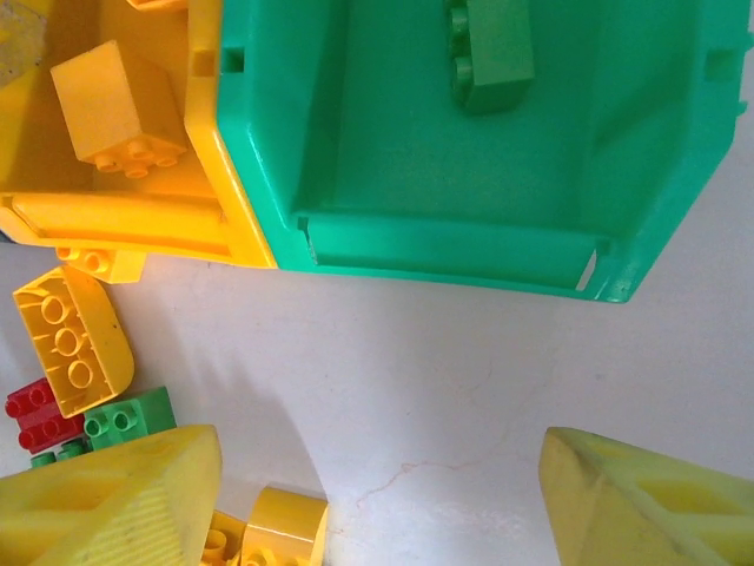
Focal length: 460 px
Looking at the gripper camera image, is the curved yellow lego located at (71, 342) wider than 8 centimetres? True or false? false
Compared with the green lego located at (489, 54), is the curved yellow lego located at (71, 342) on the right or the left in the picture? left
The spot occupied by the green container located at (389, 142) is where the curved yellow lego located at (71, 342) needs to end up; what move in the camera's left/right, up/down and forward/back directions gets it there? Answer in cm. right: 14.6 centimetres, then up: 8.5 centimetres, then back: 2.3 centimetres
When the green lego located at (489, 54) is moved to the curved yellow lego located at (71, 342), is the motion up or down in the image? down
